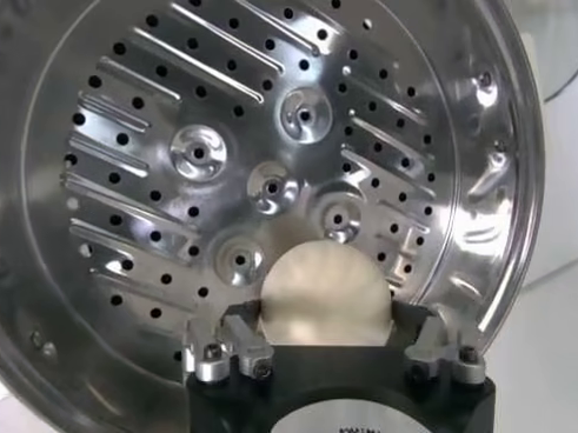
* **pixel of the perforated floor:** x=223, y=153
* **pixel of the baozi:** x=320, y=294
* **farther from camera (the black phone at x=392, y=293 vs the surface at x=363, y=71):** not in view
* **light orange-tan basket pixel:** can't see any light orange-tan basket
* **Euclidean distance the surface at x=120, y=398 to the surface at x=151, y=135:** 15 cm
